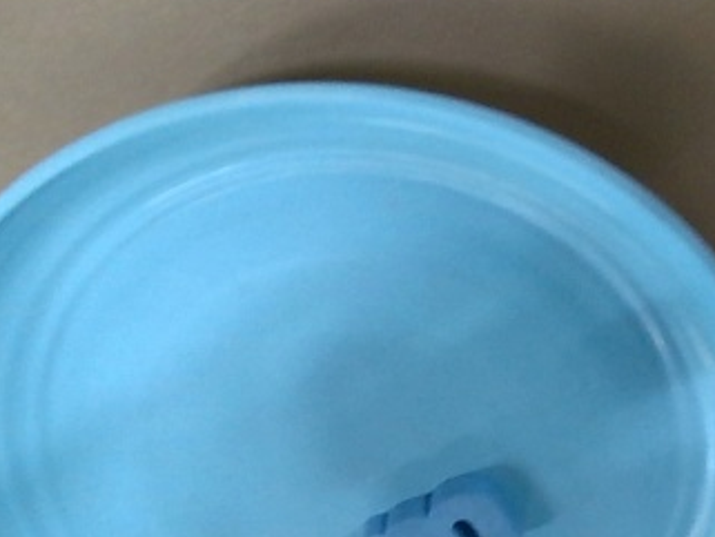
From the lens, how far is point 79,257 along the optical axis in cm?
18.7

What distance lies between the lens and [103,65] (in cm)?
18.3

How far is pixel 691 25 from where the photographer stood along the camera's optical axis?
16.6 cm

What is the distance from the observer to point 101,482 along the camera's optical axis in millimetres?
212

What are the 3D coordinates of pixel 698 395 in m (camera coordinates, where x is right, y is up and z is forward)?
(0.074, -0.027, 0.178)

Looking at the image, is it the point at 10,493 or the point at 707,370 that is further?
the point at 10,493

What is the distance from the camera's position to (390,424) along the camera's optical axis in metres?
0.200

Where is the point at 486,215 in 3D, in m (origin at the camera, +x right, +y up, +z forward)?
(0.026, 0.011, 0.175)

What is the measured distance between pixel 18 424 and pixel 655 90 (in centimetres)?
15.6

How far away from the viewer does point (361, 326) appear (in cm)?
19.1

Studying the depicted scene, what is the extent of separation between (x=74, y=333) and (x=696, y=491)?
0.471ft

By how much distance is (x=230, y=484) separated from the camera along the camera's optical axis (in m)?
0.211

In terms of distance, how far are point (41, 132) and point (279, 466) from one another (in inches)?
3.46

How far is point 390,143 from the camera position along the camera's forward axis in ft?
0.549

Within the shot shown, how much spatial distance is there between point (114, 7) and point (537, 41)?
8.1cm

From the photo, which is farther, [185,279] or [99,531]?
[99,531]

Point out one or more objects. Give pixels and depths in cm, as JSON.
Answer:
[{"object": "round medium-blue shallow plate", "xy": [45, 248], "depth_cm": 18.4}]

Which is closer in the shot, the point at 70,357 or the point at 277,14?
the point at 277,14
